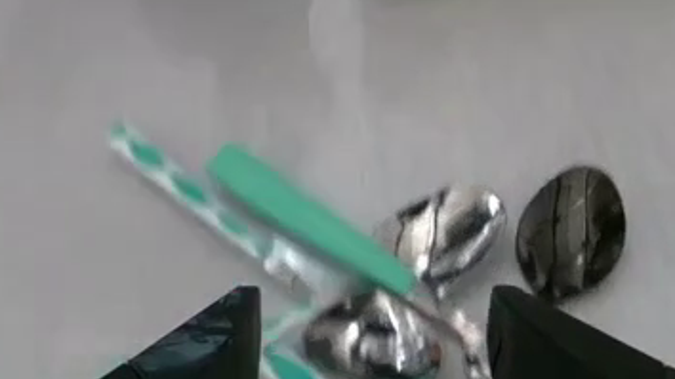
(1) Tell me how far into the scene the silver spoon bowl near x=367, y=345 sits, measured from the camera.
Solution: Depth: 21.6 cm.
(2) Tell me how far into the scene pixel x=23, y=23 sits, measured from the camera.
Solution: Depth: 38.4 cm.
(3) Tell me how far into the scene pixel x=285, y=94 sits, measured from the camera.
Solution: Depth: 32.0 cm.
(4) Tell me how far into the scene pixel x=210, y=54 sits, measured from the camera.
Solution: Depth: 34.5 cm.
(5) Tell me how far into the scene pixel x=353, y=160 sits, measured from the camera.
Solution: Depth: 29.0 cm.
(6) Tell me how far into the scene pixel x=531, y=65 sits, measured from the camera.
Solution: Depth: 30.8 cm.
